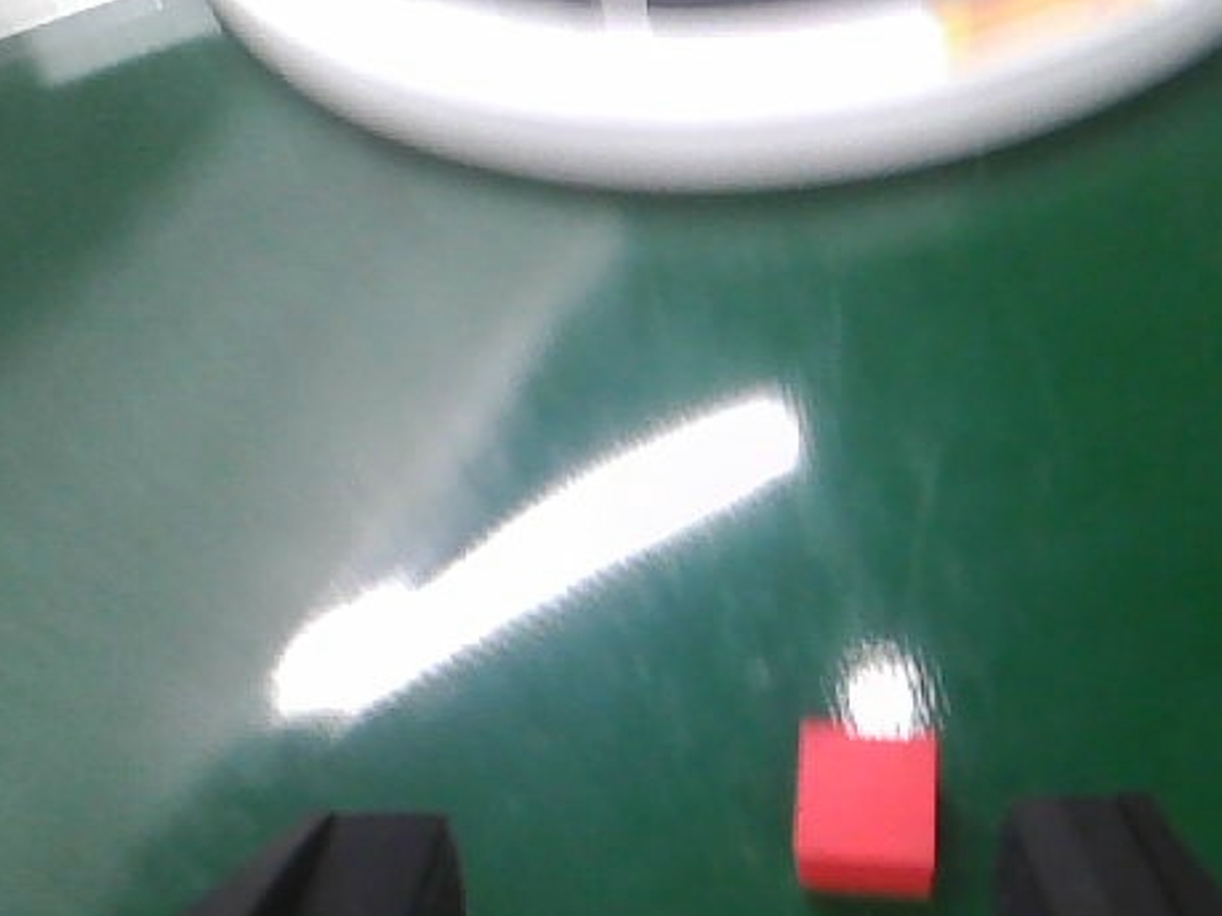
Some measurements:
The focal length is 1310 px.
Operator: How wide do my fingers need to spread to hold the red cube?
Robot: 3.4 cm
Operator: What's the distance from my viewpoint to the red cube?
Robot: 33.8 cm
